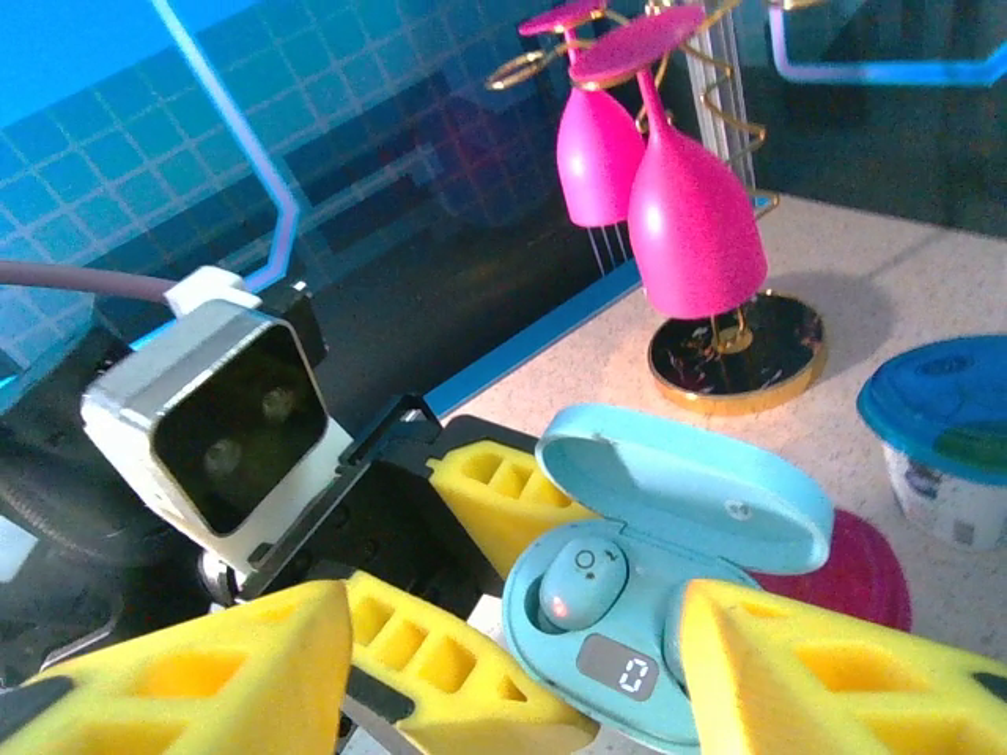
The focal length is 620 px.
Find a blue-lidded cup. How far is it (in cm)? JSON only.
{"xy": [932, 401], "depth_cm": 33.9}
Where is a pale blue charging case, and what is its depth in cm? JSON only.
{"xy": [694, 502], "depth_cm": 13.0}
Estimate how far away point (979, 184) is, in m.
0.553
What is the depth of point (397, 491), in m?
0.185
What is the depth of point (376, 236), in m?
0.635
